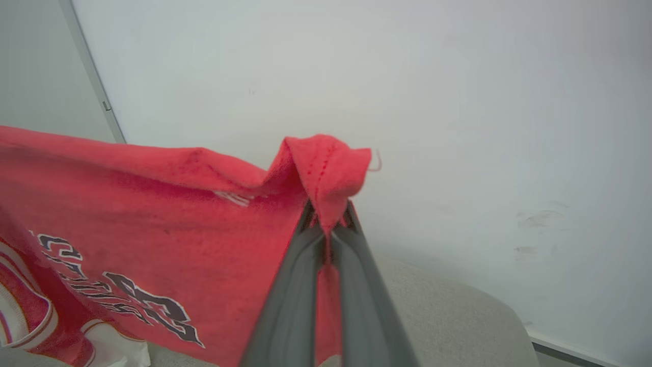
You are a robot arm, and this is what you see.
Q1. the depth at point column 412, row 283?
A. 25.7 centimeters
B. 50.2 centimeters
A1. B. 50.2 centimeters

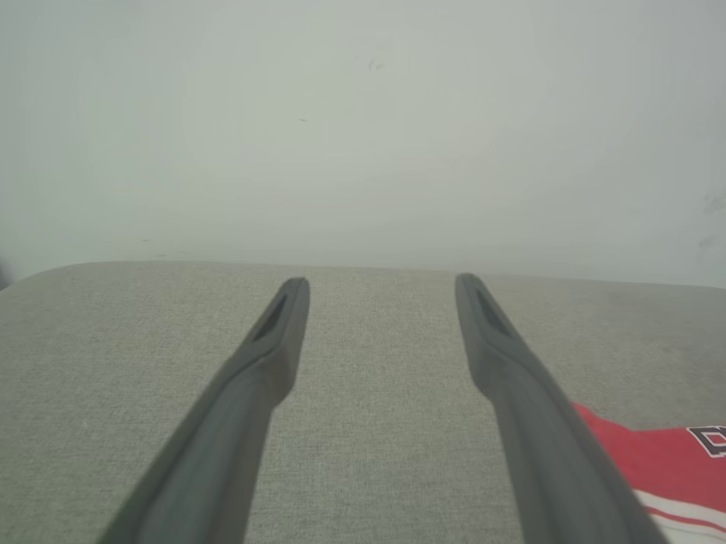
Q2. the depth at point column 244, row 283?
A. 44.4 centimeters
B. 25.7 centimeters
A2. A. 44.4 centimeters

